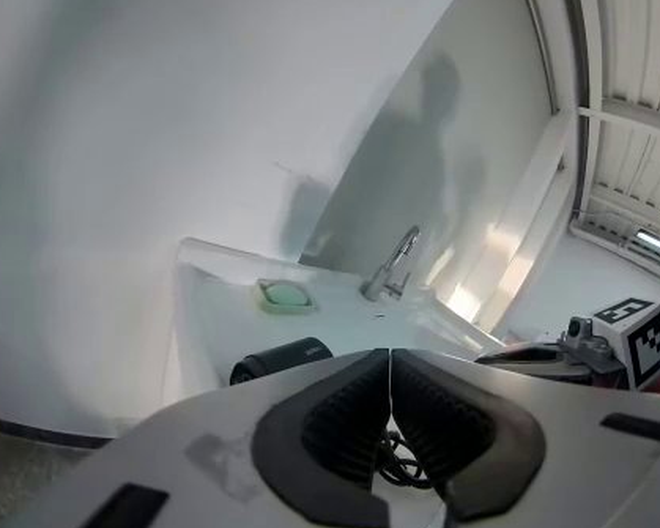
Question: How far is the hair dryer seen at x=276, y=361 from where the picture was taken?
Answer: Looks like 266 millimeters.

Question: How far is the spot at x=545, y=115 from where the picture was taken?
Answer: Looks like 1162 millimeters.

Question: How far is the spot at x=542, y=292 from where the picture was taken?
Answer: Looks like 3121 millimeters.

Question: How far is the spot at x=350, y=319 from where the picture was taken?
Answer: Looks like 582 millimeters.

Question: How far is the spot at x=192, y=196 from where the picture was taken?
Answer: Looks like 395 millimeters.

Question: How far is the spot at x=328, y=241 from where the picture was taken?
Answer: Looks like 766 millimeters.

